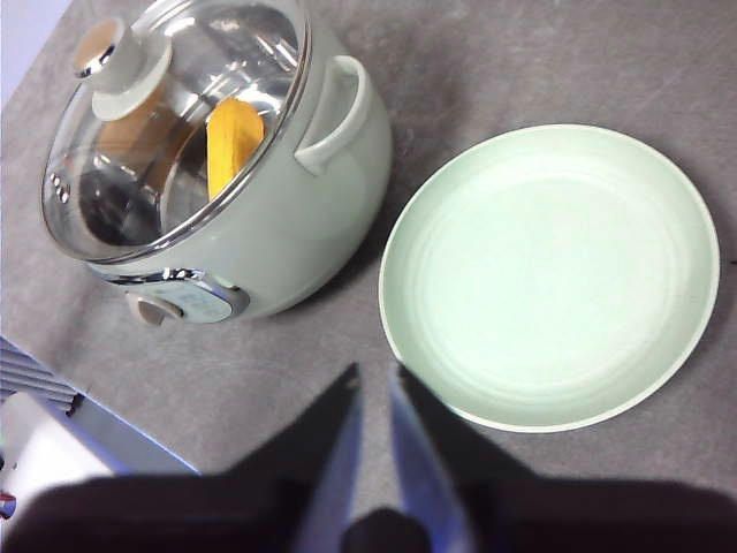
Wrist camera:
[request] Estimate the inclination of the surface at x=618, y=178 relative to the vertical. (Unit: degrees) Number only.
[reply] 56
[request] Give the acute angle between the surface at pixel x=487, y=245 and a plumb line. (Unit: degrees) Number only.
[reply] 89
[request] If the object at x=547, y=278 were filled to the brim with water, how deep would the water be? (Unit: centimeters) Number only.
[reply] 2
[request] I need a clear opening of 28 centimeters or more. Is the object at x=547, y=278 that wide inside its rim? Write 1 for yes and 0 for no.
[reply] 0
